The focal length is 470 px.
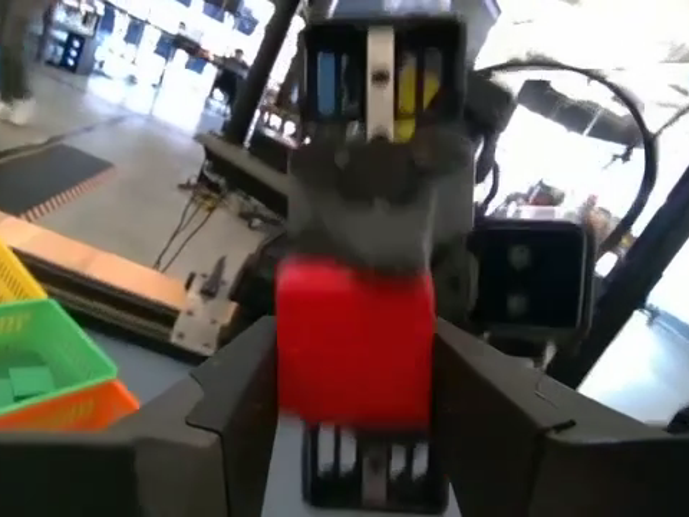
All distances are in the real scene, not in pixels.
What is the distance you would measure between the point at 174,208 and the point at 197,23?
2267mm

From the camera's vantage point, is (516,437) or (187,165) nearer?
(516,437)

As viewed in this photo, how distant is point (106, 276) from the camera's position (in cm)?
54.9

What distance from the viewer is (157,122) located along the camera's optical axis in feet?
16.41

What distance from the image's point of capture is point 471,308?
7.45 inches

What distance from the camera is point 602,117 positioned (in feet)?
11.69

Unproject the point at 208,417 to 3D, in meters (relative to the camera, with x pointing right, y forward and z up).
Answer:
(-0.018, 0.061, -0.021)

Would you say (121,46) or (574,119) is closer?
(574,119)

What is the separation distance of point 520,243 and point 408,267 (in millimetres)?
106

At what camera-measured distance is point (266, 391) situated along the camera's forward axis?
8.5 cm

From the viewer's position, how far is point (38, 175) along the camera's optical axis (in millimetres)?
2663

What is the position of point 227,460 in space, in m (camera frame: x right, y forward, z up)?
(-0.016, 0.062, -0.028)

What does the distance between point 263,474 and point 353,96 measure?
0.293 ft

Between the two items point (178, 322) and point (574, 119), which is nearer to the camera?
point (178, 322)

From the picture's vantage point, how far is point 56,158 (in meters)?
3.04

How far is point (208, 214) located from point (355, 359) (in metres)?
3.42

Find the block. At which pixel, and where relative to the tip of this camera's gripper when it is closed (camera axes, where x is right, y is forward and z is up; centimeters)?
[353, 345], offset (0.1, -1.7, 0.3)

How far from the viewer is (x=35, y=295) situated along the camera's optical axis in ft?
1.26
